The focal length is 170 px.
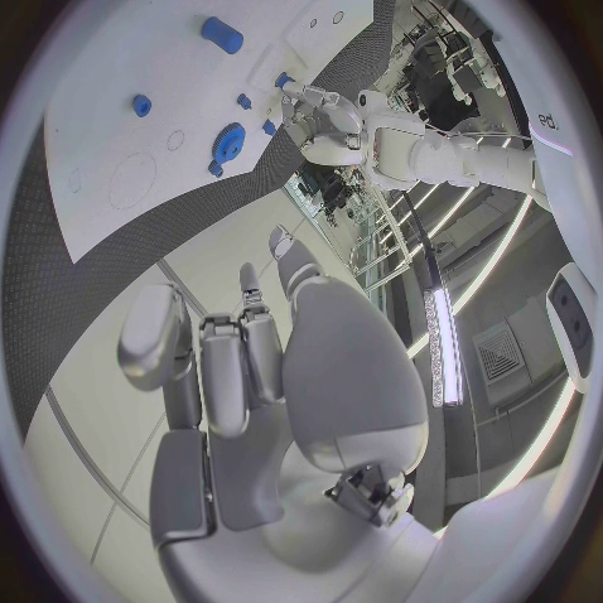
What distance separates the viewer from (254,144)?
29.1 cm

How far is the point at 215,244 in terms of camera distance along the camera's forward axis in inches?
36.24

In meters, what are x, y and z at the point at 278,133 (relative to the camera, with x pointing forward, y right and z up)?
(0.324, -0.052, 0.316)

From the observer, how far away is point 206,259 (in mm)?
862

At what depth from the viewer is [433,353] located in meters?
0.513

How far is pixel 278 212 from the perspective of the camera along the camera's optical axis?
133.2 centimetres

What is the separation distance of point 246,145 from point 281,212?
3.750 feet

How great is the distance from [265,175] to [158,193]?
15.32 inches

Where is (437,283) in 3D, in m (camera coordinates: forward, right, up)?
(0.574, 0.557, 0.060)

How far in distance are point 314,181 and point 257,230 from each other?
3.361ft

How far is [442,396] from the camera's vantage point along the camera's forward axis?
16.91 inches

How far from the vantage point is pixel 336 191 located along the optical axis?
5.973 ft

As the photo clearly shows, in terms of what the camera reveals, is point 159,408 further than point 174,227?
Yes

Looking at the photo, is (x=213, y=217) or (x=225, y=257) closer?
(x=213, y=217)

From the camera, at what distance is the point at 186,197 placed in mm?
240

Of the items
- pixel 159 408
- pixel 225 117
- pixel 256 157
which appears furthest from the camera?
pixel 159 408

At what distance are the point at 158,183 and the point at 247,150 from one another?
0.202 metres

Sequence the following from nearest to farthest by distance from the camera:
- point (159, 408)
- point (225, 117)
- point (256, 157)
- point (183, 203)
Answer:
point (225, 117), point (183, 203), point (256, 157), point (159, 408)

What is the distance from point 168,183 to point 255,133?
0.183m

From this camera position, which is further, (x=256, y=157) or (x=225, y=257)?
(x=225, y=257)

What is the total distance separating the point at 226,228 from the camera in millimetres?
989

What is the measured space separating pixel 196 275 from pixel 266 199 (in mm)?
756

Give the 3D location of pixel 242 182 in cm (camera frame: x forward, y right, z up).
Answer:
(39.5, -15.4, 25.4)
